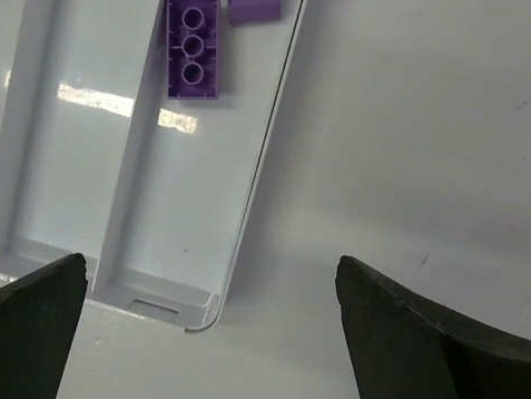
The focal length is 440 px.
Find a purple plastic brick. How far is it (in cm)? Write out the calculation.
Location: (192, 10)
Edge pixels: (167, 45), (218, 45)
Size in pixels = 218 - 167 = 51 px
Real size: about 3.1 cm
Depth = focal length * real size / size in pixels = 440 * 3.1 / 51 = 26.7 cm
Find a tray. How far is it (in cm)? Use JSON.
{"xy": [27, 142], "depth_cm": 30.1}
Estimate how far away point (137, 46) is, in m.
0.29
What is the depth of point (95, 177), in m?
0.30
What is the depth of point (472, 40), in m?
0.27
